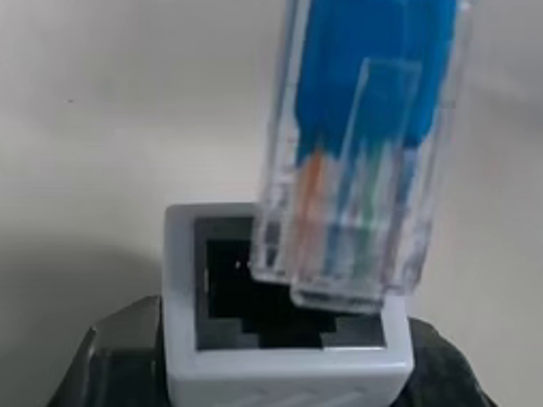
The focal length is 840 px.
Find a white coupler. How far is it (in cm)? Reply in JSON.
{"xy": [284, 384], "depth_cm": 7.3}
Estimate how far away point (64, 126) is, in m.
0.120
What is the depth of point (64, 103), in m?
0.122
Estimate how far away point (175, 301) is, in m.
0.077
